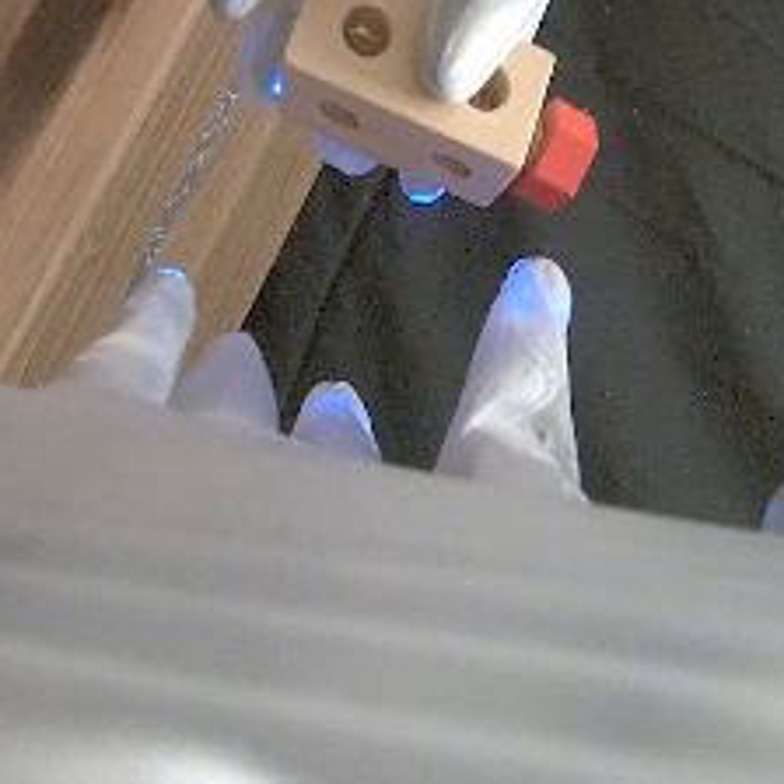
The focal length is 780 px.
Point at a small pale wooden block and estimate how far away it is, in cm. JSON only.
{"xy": [358, 99], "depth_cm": 18.0}
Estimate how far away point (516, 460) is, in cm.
11.7
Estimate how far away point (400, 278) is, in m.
0.679
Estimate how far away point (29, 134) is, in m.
0.265
